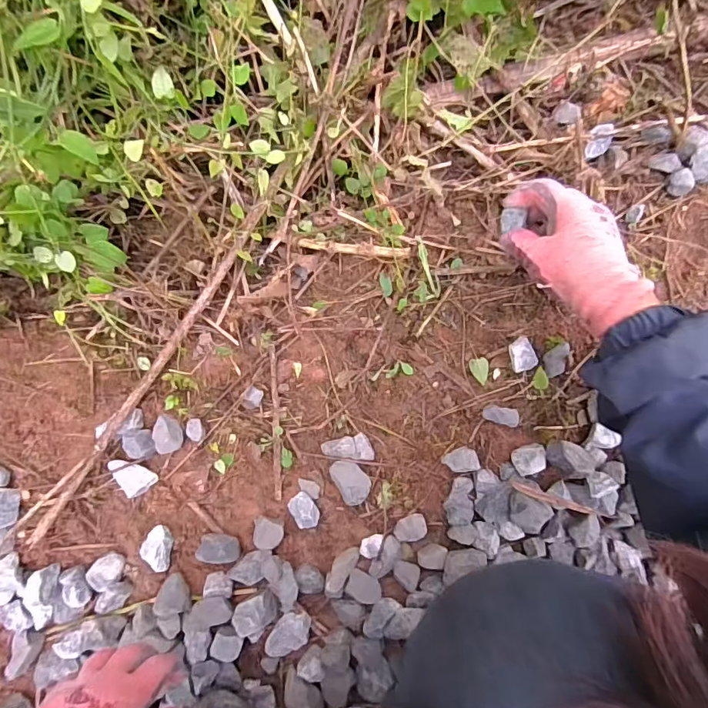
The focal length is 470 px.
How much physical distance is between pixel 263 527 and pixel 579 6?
28.34 inches

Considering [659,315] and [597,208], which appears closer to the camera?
[659,315]

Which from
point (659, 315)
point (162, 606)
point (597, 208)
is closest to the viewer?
point (659, 315)

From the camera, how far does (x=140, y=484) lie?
0.492 meters

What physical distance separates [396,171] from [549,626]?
0.487 m

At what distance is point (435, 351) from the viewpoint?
502 millimetres

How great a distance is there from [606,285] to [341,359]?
0.869 ft

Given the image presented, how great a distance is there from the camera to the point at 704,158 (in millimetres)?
505

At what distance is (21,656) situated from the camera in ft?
1.679

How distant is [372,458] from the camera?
483 millimetres

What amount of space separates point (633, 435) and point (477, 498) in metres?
0.183

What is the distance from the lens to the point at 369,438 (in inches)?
19.48

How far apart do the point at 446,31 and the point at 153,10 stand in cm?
30.7

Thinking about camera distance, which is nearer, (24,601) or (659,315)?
(659,315)

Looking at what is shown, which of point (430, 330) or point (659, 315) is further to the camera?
point (430, 330)

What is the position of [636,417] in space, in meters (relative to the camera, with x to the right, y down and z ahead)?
(0.199, 0.045, 0.332)

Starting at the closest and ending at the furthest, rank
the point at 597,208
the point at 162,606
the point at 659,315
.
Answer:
the point at 659,315
the point at 597,208
the point at 162,606

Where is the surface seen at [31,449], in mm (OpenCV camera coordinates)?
(-345, 103, 505)

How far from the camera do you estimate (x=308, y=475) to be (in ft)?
1.624

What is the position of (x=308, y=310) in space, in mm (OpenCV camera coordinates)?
(-51, -49, 530)

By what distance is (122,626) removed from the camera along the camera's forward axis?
49.2cm

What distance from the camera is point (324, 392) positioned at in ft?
1.645

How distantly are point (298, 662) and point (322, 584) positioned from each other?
8.5 centimetres
